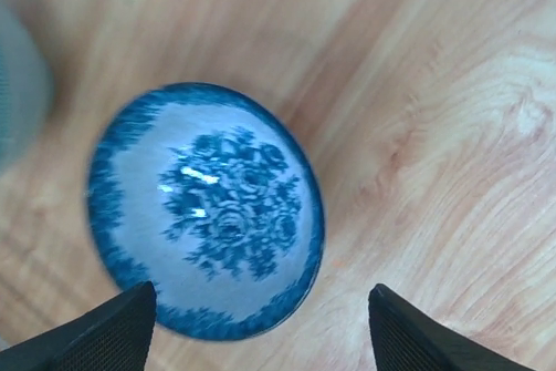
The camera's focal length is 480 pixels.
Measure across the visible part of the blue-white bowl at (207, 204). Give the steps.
Real span: about 11.7 cm
Edges: (112, 123), (303, 298)
Span in the image = sqrt((303 - 112)^2 + (298 - 123)^2) = 259 px
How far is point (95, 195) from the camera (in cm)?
22.9
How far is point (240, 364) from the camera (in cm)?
29.5
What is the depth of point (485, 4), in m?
0.206
